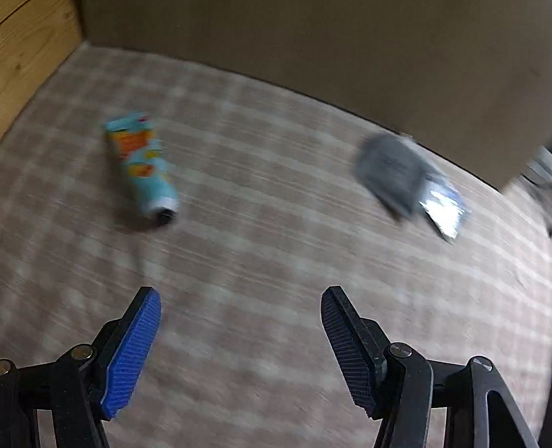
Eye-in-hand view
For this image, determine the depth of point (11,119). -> 17.8 centimetres
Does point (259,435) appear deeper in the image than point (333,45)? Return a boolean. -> false
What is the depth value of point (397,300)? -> 20.8 centimetres
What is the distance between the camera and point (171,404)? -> 14.9 centimetres
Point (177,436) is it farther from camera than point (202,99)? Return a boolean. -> false
